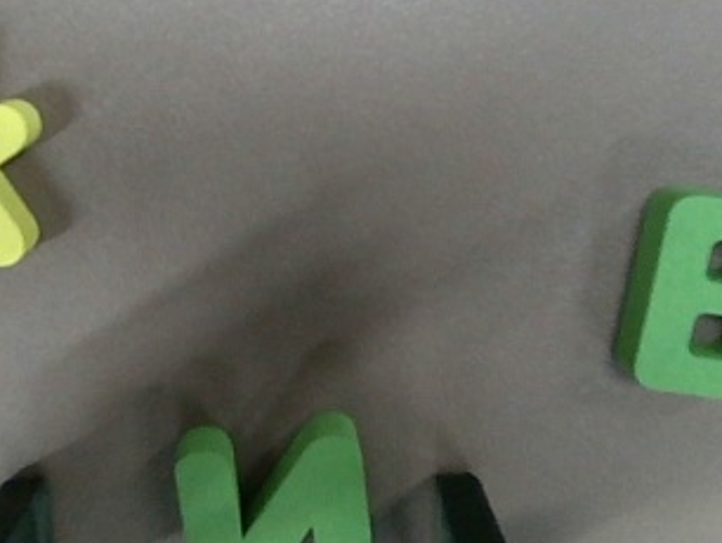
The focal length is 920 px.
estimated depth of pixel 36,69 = 0.132 meters
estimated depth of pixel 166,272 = 0.142 meters
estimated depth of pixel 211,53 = 0.133 meters
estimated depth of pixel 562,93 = 0.138 meters
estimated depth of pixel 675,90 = 0.140 meters
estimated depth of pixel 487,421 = 0.153 meters
